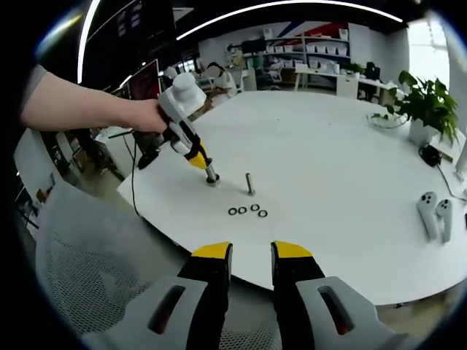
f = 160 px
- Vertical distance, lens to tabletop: 27 centimeters
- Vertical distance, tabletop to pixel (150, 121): 22 centimeters
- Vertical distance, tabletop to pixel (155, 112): 23 centimeters
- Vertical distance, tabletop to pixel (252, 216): 0 centimeters
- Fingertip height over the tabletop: 14 centimeters
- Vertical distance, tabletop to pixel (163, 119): 21 centimeters
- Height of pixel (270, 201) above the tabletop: 0 centimeters
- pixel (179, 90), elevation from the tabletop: 25 centimeters
